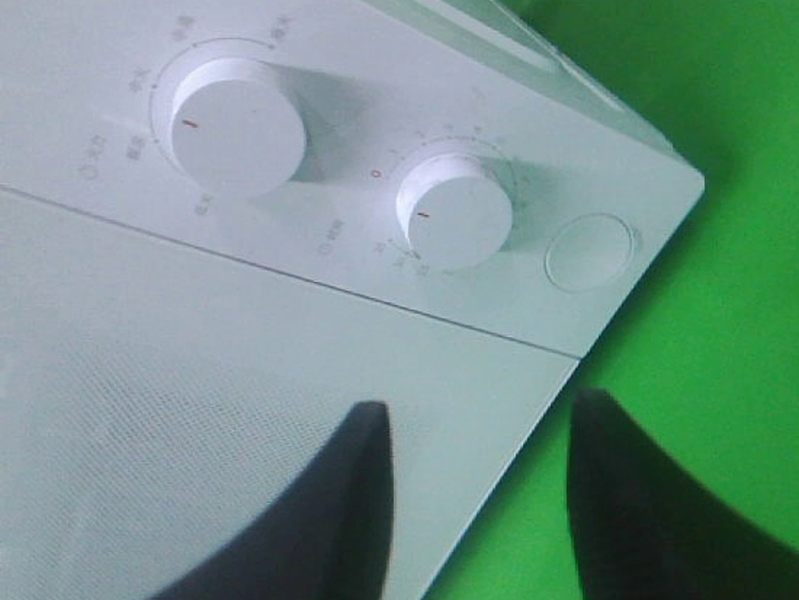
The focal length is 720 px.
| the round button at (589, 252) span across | 3 cm |
